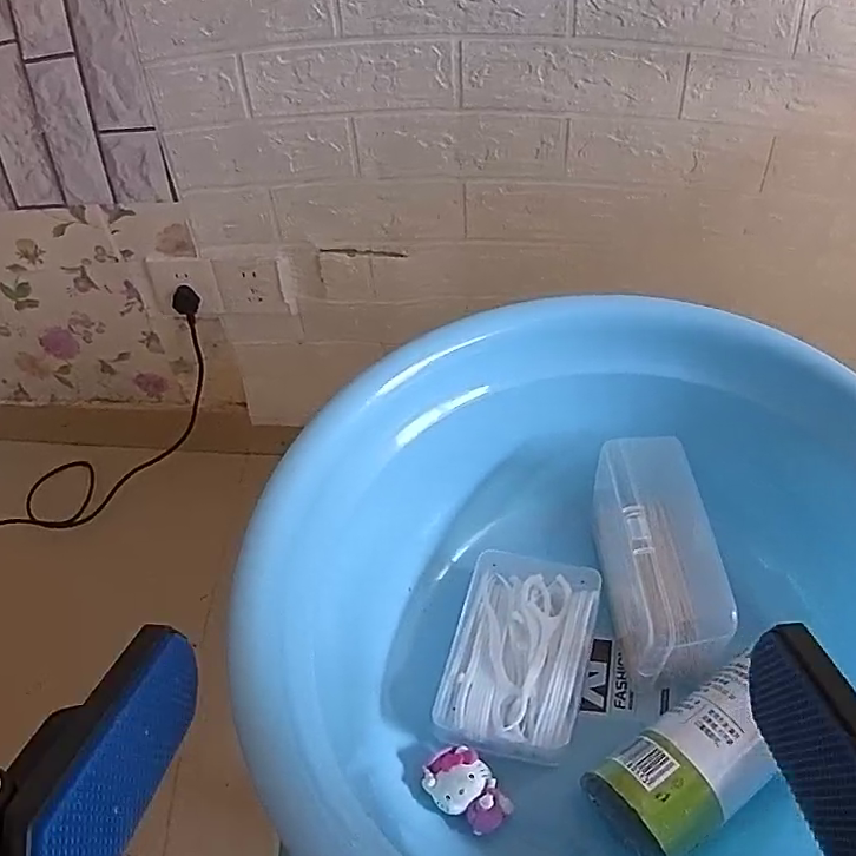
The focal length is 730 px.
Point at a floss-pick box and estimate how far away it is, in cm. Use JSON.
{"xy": [519, 659], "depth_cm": 26.4}
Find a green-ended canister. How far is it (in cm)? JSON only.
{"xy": [682, 769], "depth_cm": 21.0}
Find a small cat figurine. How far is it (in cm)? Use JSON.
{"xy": [463, 789], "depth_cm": 23.5}
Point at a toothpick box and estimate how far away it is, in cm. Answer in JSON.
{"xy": [660, 557], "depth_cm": 24.7}
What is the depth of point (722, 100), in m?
0.58
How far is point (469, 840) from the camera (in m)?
0.23
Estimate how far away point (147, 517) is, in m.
0.96
